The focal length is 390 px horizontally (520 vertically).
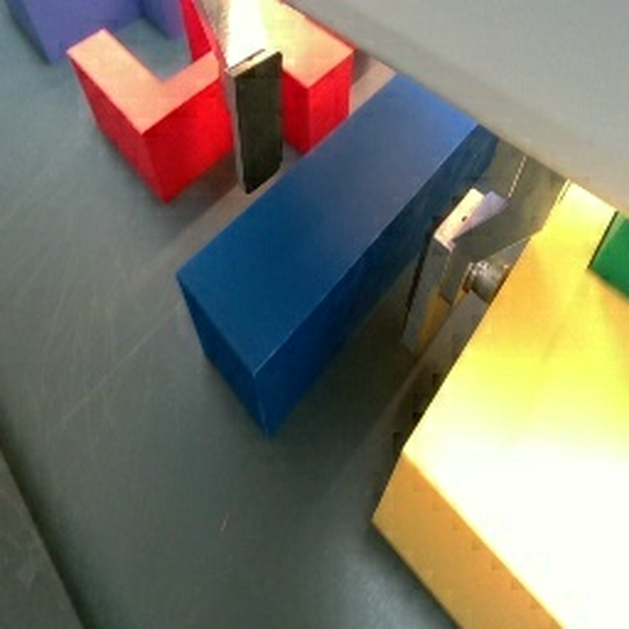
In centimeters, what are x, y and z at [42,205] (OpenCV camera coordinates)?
(-12.5, -4.0, 18.0)

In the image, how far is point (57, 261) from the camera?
0.166 meters

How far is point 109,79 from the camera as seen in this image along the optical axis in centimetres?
17.0

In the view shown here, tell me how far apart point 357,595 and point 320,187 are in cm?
9.6

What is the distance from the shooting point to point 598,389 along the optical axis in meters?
0.081

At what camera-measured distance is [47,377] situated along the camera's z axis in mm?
143

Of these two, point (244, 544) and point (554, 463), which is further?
point (244, 544)

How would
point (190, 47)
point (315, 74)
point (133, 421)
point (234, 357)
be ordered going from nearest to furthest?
point (234, 357) → point (133, 421) → point (315, 74) → point (190, 47)

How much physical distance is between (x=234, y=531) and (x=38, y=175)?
6.54 inches

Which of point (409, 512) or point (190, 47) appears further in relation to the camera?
point (190, 47)

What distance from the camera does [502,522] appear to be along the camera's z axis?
0.070m

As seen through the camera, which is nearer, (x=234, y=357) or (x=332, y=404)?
(x=234, y=357)

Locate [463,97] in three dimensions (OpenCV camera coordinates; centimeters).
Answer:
(2.3, -2.5, 5.7)

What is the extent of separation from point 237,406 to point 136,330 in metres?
0.049

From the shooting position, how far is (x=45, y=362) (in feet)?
0.478

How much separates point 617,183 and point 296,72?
5.77 inches

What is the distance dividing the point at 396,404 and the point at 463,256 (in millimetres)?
49

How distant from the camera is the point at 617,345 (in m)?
0.085

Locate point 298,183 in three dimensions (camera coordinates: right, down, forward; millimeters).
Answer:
(-3, -34, 131)

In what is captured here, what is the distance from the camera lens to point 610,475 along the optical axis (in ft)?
0.240

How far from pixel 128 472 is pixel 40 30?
0.675 ft

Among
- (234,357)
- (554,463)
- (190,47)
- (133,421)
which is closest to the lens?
(554,463)

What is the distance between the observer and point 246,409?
13.4 cm
